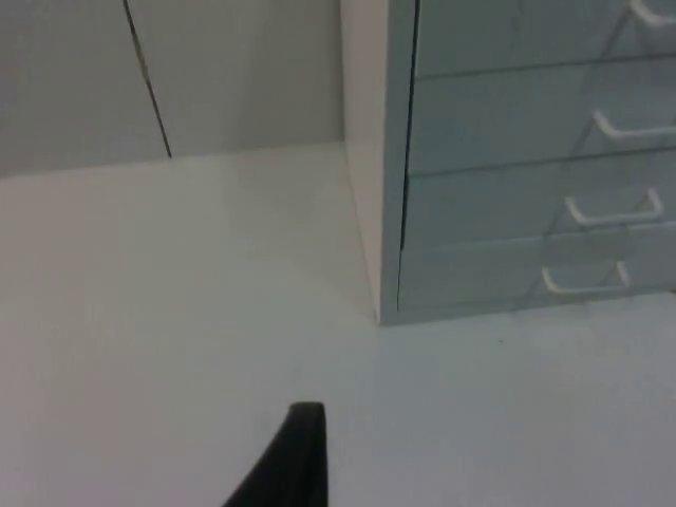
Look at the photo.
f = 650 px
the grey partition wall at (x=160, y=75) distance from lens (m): 0.67
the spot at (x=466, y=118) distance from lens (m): 0.42
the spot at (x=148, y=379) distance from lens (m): 0.56
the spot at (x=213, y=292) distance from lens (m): 0.62
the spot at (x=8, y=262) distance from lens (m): 0.65
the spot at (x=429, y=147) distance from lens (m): 0.43
